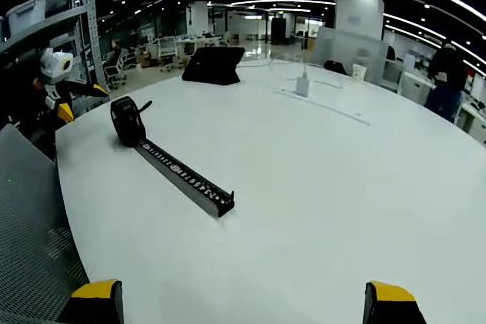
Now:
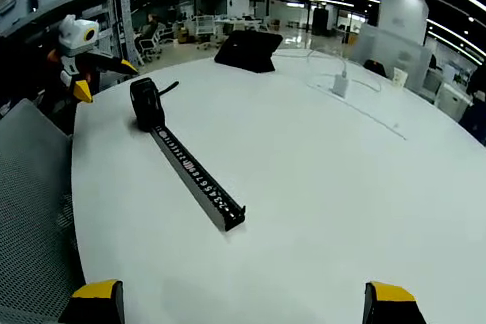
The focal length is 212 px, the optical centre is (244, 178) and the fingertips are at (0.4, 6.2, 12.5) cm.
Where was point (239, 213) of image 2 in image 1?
[229, 199]
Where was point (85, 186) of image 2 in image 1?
[77, 193]
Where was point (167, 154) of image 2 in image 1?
[153, 162]
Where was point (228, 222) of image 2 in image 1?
[221, 208]
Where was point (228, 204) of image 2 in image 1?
[217, 193]
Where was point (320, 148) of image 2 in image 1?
[292, 142]
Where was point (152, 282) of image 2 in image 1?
[148, 285]
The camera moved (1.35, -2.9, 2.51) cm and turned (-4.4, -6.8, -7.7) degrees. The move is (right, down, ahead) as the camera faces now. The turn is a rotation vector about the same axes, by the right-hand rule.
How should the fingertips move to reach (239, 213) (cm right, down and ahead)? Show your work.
In image 1: (229, 199)
Lens distortion: small
Without the rotation = (229, 199) rotated by (4.4, 6.8, 7.7) degrees = (253, 182)
Shift in y = 182 - 213 = -31 px
Pixels from centre = 182 - 178 = 4 px
Depth = (focal length × move down - pixels from centre × move ahead) / shift = (212 × (-2.9) - 4 × 2.51) / (-31) = (-614.8 - 10.04) / (-31) = -624.84 / (-31) = 20.2 cm
Right of the camera = (x - centre x) × depth / focal length = (239 - 244) × 20.2 / 212 = -0.5 cm
Down from the camera = (y - centre y) × depth / focal length = (213 - 178) × 20.2 / 212 = 3.3 cm
From the fingertips = (right, down, depth) - fingertips = (-0.5, 3.3, 20.2) - (0.4, 6.2, 12.5) = (-0.9, -2.9, 7.7) cm
Would the fingertips close on that exact spot? no
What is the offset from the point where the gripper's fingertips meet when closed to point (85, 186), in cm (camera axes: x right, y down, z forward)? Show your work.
In image 1: (77, 193)
Lens distortion: too large to triangulate
Depth ≈ 24.6 cm
Right of the camera ≈ -23.0 cm
Down from the camera ≈ 1.1 cm
From the fingertips = (right, down, depth) - fingertips = (-23.0, 1.1, 24.6) - (0.4, 6.2, 12.5) = (-23.4, -5.1, 12.1) cm
Would the fingertips close on that exact spot? no
